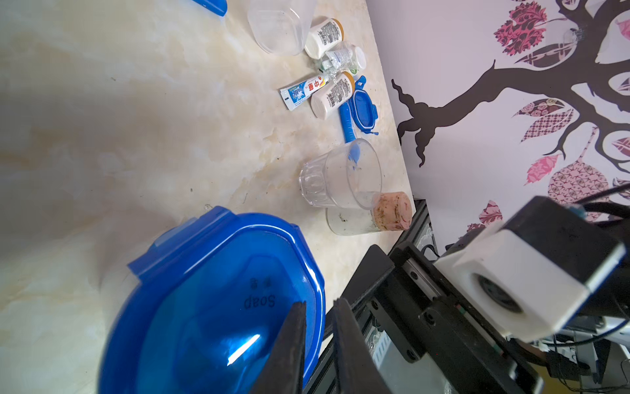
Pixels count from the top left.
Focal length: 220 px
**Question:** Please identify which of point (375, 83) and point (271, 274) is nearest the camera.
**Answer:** point (271, 274)

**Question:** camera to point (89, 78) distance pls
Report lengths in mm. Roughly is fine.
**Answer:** 164

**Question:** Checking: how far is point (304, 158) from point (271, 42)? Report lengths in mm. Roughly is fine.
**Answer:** 147

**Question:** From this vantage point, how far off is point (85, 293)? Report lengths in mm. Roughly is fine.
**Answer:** 152

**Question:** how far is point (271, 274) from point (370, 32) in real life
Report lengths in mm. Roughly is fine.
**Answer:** 634

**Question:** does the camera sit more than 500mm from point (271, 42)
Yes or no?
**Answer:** no

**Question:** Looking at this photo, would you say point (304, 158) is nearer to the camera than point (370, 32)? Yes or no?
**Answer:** yes

